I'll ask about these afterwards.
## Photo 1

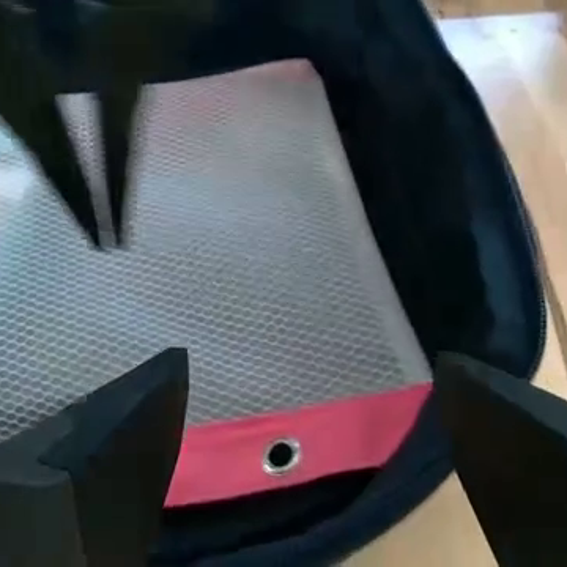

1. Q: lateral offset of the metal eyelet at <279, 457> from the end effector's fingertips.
0.6 cm left.
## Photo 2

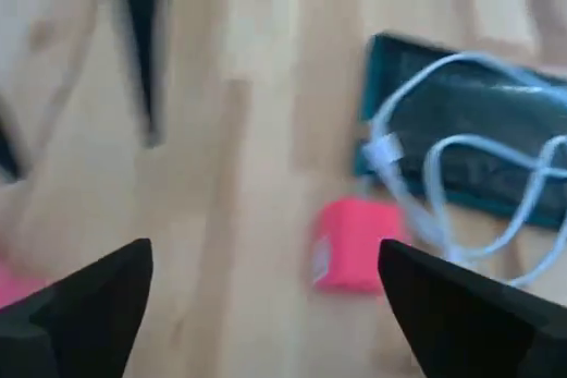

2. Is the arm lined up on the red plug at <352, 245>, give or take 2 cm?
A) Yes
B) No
B
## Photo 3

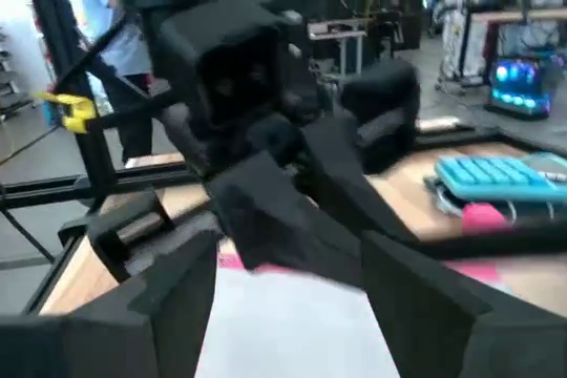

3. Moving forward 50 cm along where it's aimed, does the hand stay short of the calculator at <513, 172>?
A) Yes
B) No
B
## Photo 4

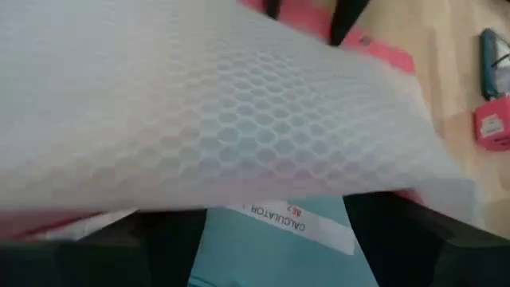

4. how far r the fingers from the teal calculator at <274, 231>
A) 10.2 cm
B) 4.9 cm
B
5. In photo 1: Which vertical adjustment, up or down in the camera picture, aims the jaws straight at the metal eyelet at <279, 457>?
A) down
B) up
A
